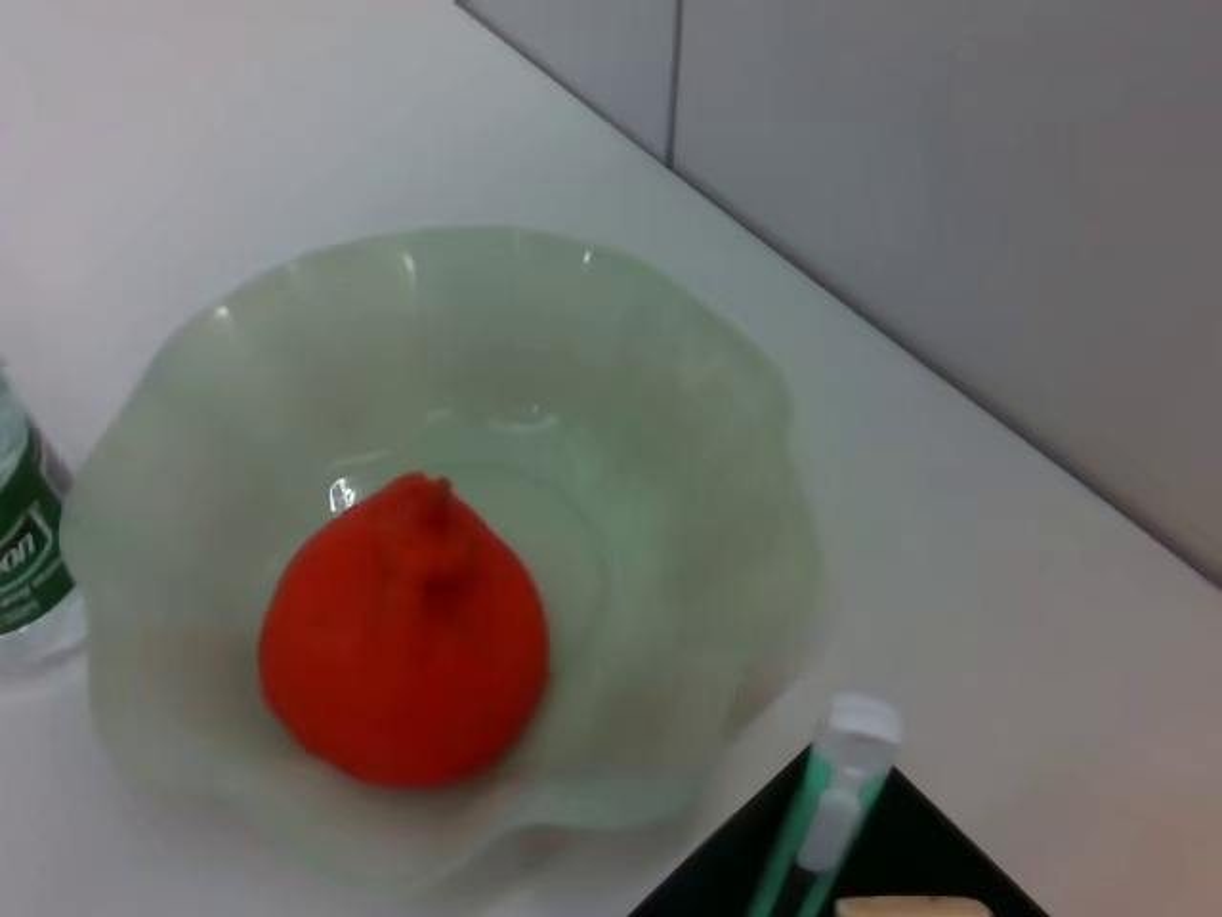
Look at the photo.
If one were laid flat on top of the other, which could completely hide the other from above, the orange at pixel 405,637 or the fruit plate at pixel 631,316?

the fruit plate

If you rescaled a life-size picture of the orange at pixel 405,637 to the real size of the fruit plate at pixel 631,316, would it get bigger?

yes

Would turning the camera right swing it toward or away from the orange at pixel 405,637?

away from

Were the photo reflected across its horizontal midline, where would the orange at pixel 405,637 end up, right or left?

left

